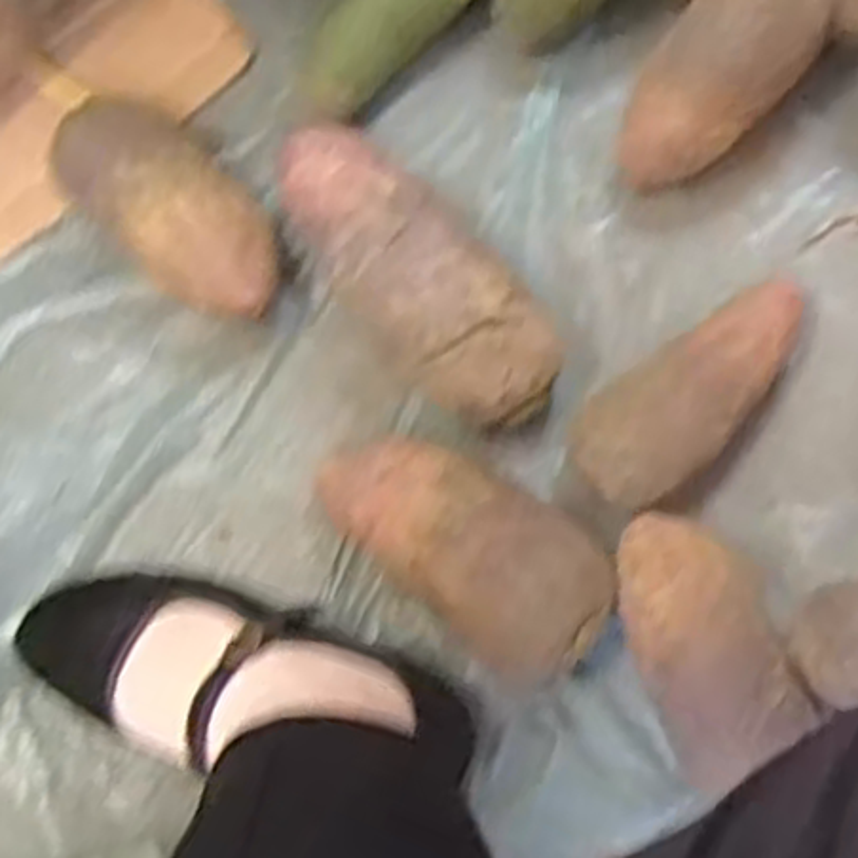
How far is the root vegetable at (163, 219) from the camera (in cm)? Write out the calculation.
Opposite edges: (69, 113), (269, 303)
Real size ≈ 15.2 cm
Size in pixels = √((269 - 69)² + (303 - 113)²) = 276 px
Focal length ≈ 1220 px
Depth = focal length × real size / size in pixels = 1220 × 15.2 / 276 = 67.2 cm
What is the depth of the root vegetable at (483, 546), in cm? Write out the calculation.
Opposite edges: (343, 452), (571, 667)
Real size ≈ 15.8 cm
Size in pixels = √((571 - 343)² + (667 - 452)²) = 313 px
Depth = focal length × real size / size in pixels = 1220 × 15.8 / 313 = 61.6 cm
